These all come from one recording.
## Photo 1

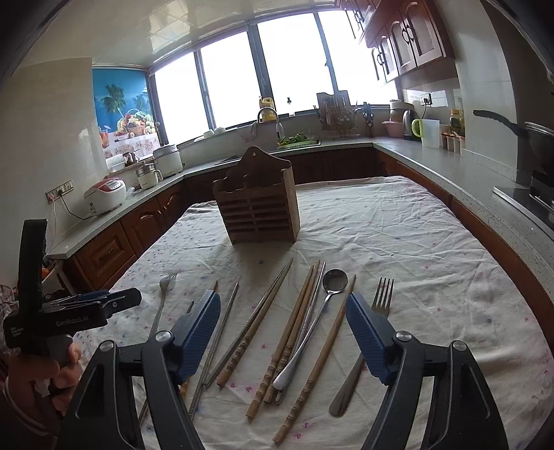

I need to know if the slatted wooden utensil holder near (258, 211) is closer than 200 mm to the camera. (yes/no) no
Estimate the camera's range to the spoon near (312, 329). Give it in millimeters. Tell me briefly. 227 mm or so.
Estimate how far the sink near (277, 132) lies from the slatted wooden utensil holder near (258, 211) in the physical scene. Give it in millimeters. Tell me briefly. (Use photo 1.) Straight line: 1511 mm.
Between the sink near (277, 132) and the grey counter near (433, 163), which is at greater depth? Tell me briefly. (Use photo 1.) The sink is deeper.
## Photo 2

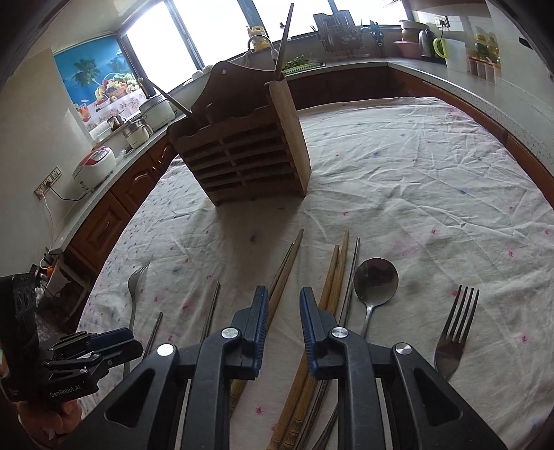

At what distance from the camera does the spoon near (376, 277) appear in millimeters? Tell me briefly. 145 mm or so.
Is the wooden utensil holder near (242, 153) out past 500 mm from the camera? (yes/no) no
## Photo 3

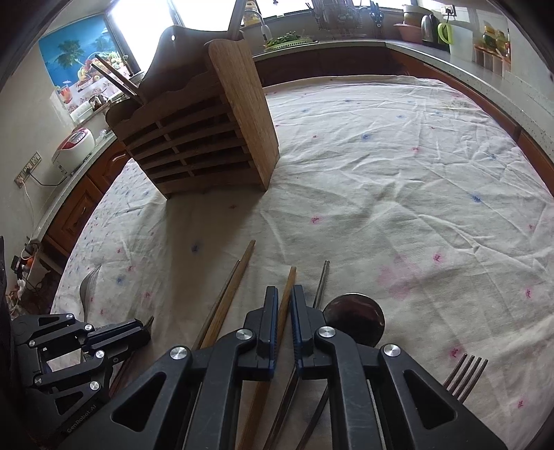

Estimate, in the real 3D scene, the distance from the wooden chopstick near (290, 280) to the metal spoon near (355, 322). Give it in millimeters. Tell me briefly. About 51 mm.
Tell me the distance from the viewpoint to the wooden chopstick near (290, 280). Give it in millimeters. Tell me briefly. 133 mm or so.
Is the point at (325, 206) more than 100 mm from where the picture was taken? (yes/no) yes
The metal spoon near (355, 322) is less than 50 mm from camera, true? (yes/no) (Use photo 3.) no
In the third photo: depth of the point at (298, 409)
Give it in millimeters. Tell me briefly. 87 mm or so.
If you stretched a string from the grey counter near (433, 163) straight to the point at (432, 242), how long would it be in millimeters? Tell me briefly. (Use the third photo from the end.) I get 465 mm.
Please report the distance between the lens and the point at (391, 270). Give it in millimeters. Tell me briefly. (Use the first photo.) Its depth is about 282 mm.
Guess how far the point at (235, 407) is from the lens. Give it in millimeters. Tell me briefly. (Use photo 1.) Maybe 156 mm.
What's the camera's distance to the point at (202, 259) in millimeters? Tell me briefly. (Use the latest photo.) About 163 mm.
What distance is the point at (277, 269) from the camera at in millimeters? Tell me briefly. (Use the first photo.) Estimated at 344 mm.
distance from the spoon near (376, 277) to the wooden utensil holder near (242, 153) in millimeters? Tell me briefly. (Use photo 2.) Somewhere around 186 mm.
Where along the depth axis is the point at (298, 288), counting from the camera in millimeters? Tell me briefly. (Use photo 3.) Its depth is about 119 mm.
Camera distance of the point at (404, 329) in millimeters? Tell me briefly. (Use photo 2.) It's about 123 mm away.
